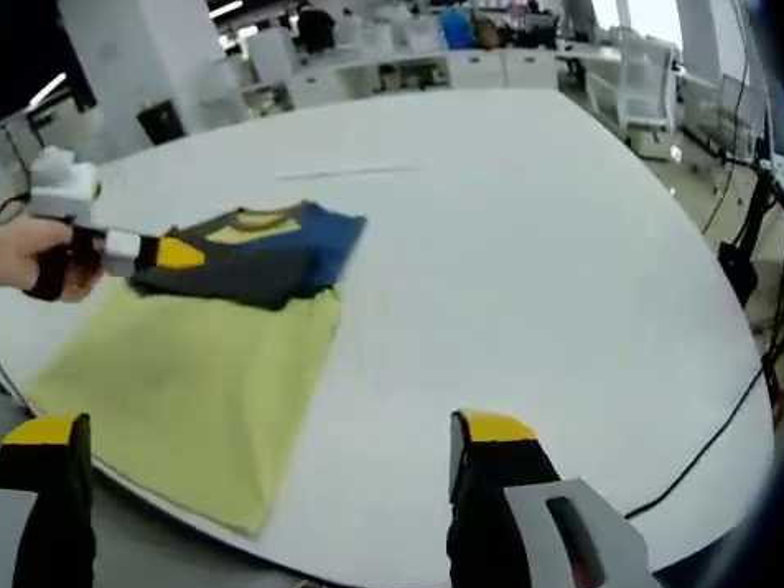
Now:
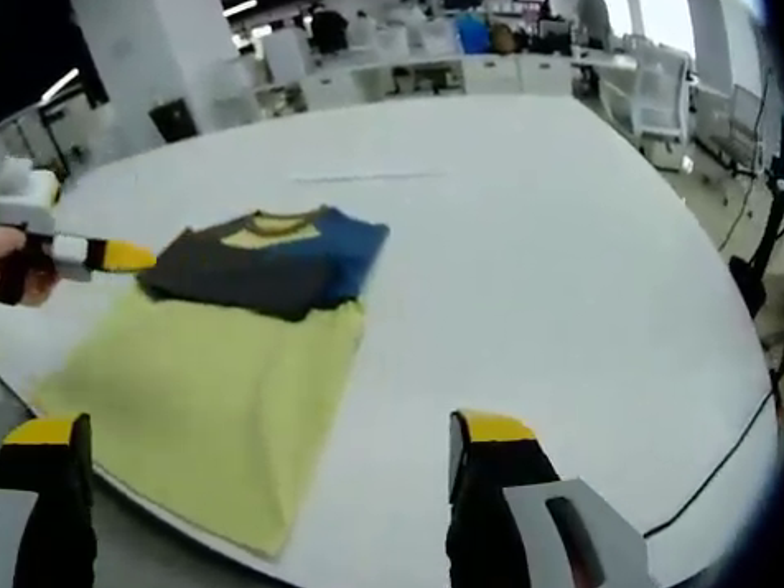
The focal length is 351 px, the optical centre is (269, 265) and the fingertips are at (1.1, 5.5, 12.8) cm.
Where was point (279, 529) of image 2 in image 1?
[259, 508]
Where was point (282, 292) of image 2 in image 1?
[263, 283]
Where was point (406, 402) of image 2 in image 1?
[385, 390]
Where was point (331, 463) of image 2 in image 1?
[309, 445]
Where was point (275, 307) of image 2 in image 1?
[256, 297]
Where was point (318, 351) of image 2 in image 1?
[297, 339]
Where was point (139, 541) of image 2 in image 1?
[126, 524]
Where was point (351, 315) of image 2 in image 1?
[328, 303]
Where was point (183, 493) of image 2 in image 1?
[169, 475]
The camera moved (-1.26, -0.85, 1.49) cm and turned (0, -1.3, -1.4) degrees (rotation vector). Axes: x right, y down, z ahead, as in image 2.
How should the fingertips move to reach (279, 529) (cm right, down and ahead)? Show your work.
In image 1: (259, 508)
Lens distortion: too large to triangulate
Depth by eye ≈ 18.7 cm
Right of the camera ≈ 0.7 cm
Down from the camera ≈ 17.8 cm
Offset = (right, down, depth) − fingertips = (0.7, 17.8, 18.7) − (1.1, 5.5, 12.8) = (-0.4, 12.3, 5.9) cm
Between the fingers? no
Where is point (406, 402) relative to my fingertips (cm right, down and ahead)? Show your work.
In image 1: (385, 390)
Lens distortion: too large to triangulate
Depth by eye ≈ 24.1 cm
Right of the camera ≈ 10.5 cm
Down from the camera ≈ 10.6 cm
Offset = (right, down, depth) − fingertips = (10.5, 10.6, 24.1) − (1.1, 5.5, 12.8) = (9.4, 5.1, 11.3) cm
Between the fingers? no
